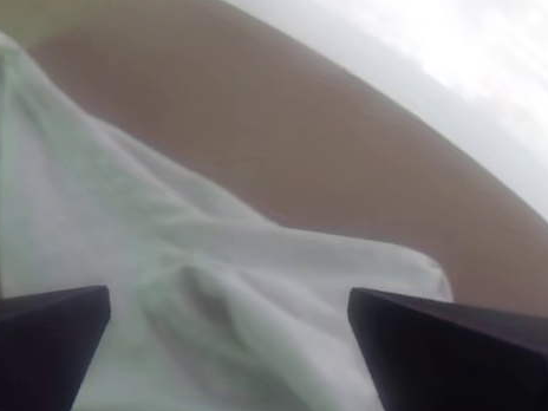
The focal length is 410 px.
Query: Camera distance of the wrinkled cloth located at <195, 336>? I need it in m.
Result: 0.267 m
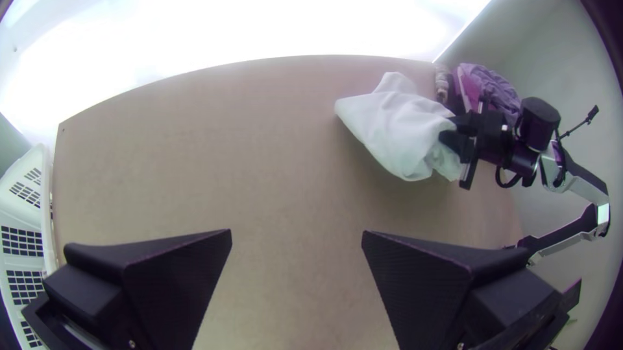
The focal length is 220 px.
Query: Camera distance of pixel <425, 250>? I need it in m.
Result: 0.062 m
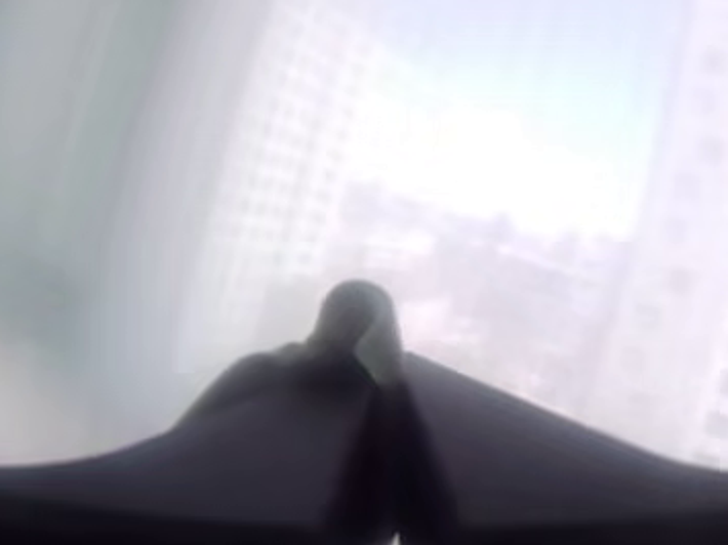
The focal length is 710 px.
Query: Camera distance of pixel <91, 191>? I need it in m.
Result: 0.988 m
